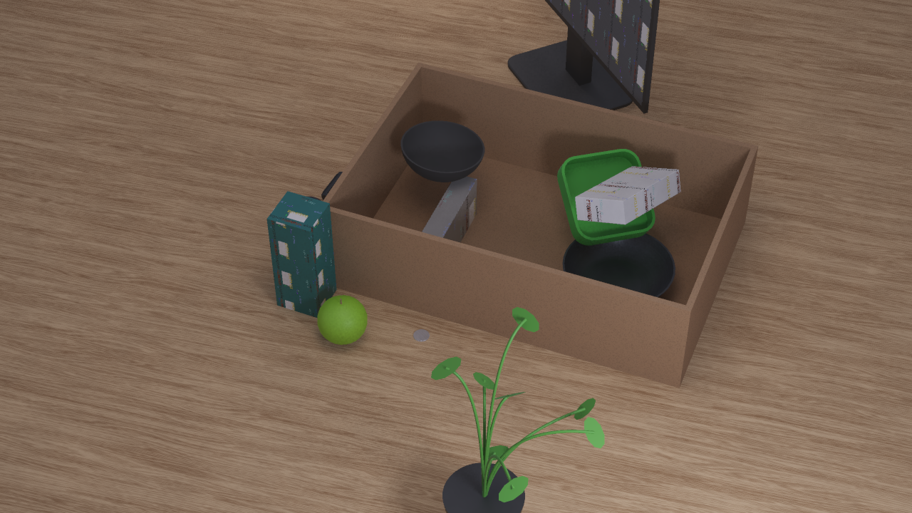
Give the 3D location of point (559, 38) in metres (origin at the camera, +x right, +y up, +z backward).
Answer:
(0.201, 0.424, -3.030)

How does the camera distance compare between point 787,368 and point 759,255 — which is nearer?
point 787,368

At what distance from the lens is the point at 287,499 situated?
224.3 cm

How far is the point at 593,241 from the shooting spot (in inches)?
99.25

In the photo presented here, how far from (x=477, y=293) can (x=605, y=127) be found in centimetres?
40.2

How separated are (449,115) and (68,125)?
0.70m

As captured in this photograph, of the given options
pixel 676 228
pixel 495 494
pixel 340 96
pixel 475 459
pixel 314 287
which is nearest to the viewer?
pixel 495 494

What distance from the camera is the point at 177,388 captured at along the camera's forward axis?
7.850 feet

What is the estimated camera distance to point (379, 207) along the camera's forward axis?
2.68m

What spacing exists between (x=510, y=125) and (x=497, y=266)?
414 mm

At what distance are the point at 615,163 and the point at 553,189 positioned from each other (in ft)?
0.51

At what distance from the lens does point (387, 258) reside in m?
2.45

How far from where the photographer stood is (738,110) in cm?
287.1

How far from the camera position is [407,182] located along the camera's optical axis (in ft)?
8.94

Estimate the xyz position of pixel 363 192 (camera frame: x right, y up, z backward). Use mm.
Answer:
(-153, 105, -2582)

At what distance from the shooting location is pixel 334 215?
243.0 cm

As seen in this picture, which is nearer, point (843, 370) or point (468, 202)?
point (843, 370)
